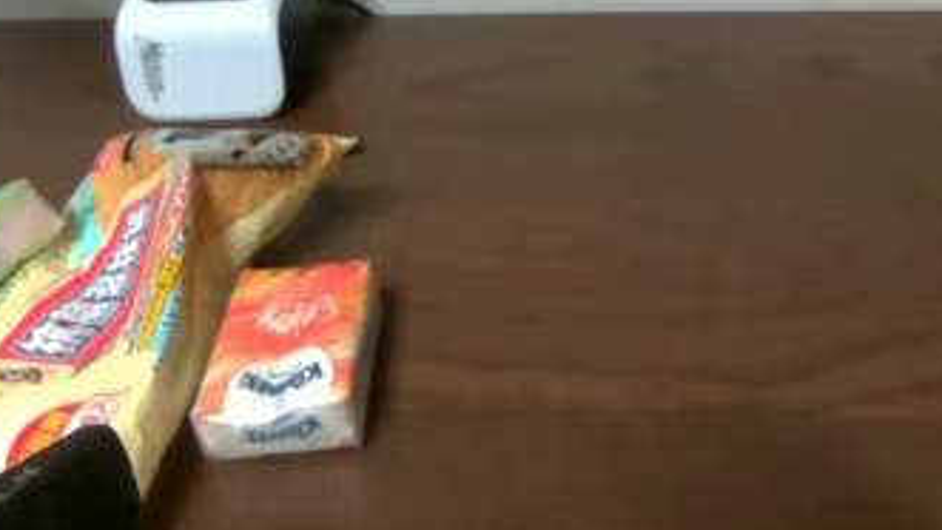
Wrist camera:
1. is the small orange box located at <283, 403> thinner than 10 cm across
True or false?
true
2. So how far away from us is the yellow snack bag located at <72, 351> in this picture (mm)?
Estimated at 301 mm.
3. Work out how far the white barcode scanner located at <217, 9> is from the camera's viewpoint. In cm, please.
The camera is 47.6 cm from the white barcode scanner located at <217, 9>.
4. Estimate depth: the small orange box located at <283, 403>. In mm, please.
Close to 288 mm.
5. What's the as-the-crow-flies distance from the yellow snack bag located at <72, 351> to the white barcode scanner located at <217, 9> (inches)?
8.9 in or so.
